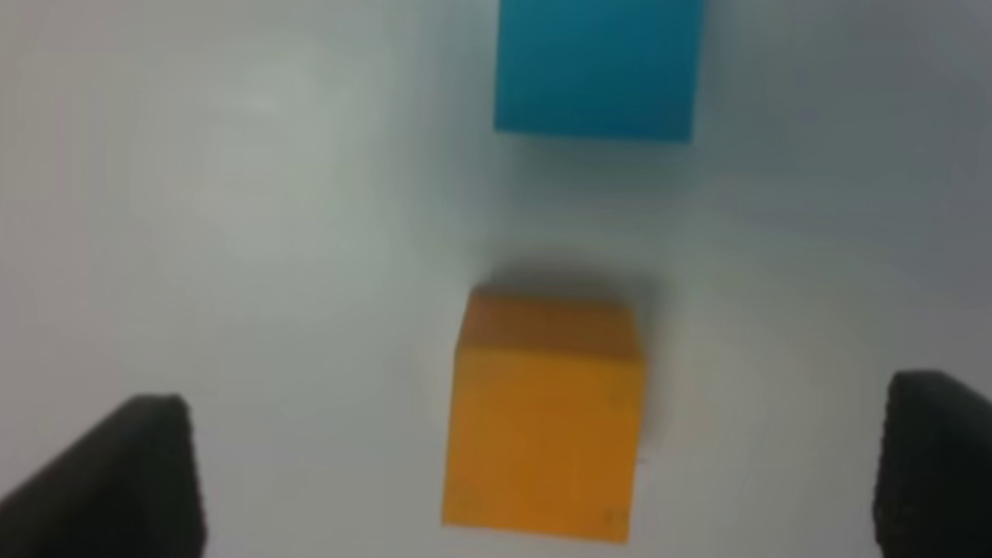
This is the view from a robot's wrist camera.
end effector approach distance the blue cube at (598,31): 9 centimetres
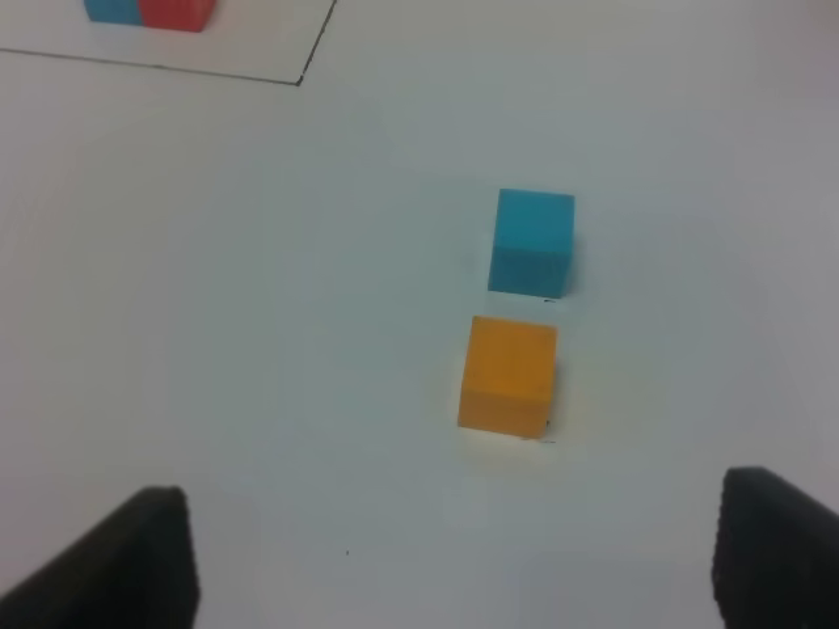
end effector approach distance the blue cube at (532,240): 28 centimetres
